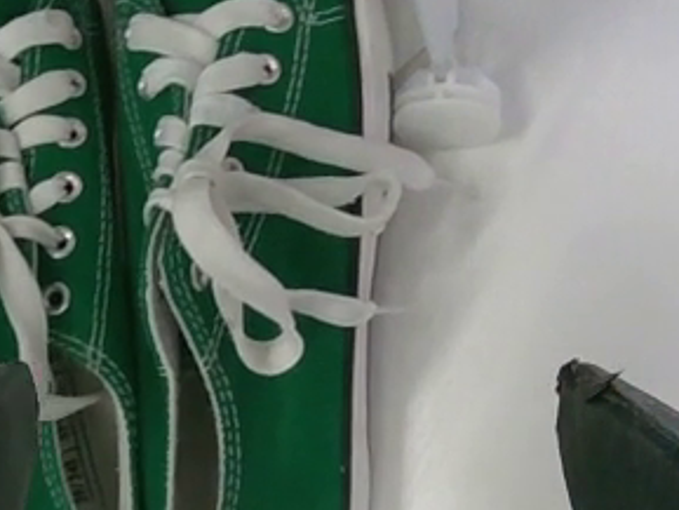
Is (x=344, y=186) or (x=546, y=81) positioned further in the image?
(x=546, y=81)

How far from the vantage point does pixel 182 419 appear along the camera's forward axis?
0.259 m

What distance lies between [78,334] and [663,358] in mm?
176

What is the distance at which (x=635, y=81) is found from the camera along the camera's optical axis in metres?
0.307

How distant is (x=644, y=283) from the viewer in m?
0.292

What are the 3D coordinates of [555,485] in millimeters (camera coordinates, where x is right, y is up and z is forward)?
(67, -71, 285)

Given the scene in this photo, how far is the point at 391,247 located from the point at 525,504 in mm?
94

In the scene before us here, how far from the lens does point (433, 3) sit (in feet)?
0.873

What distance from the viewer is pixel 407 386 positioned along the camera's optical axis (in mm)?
303

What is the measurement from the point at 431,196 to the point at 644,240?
7.1cm

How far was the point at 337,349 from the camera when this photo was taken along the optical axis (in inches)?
10.67

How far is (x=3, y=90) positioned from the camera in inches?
10.77

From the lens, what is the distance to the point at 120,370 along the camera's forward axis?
0.848 ft

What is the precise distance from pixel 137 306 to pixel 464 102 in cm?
11.9

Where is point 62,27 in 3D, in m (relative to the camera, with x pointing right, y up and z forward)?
(-0.086, 0.070, 0.280)

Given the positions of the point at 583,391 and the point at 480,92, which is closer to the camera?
the point at 583,391

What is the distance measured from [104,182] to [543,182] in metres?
0.142

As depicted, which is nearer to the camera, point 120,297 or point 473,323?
point 120,297

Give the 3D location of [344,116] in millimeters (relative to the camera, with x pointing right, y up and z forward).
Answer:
(1, 42, 282)

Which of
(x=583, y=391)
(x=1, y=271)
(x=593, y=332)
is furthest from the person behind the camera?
(x=593, y=332)

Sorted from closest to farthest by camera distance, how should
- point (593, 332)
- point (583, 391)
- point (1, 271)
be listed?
point (583, 391)
point (1, 271)
point (593, 332)

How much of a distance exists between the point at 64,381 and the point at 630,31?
0.215m

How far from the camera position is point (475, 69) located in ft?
0.980
